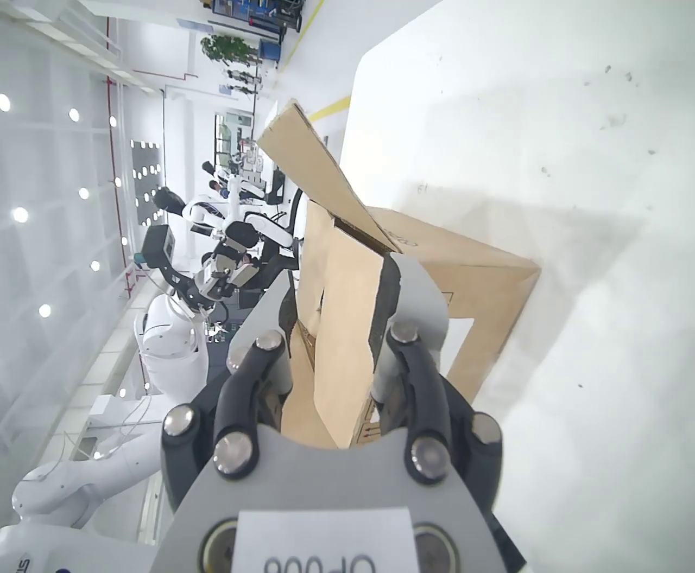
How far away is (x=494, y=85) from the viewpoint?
28.6cm

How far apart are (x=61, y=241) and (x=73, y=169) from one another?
53.46 inches

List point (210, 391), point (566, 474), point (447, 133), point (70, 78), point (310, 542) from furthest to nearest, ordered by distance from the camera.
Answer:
1. point (70, 78)
2. point (447, 133)
3. point (566, 474)
4. point (210, 391)
5. point (310, 542)

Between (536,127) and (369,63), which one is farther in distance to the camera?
(369,63)

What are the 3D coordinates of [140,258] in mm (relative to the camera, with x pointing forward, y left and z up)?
(376, 292, 31)

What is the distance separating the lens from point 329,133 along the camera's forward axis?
8.332 feet

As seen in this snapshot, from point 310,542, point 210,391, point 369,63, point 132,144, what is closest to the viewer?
point 310,542

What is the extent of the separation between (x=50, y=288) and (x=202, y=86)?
5067 millimetres

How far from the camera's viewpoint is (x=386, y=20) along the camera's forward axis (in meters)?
1.64

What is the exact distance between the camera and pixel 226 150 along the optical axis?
605.1 cm

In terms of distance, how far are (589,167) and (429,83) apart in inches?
11.62

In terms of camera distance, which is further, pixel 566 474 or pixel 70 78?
pixel 70 78

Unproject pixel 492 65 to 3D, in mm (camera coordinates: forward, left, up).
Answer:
(286, -183, 254)

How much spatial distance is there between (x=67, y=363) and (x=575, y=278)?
6.87 m

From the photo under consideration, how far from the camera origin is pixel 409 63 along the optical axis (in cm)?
44.1

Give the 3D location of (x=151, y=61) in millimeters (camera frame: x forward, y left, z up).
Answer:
(5137, 4002, 4668)

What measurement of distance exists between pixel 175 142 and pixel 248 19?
3.18m

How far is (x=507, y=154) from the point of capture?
0.28m

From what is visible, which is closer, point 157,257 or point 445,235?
point 445,235

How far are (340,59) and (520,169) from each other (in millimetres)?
2823

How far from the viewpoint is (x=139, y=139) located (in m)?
5.74

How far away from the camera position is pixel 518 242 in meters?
0.26

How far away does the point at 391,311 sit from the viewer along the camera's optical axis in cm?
9.9
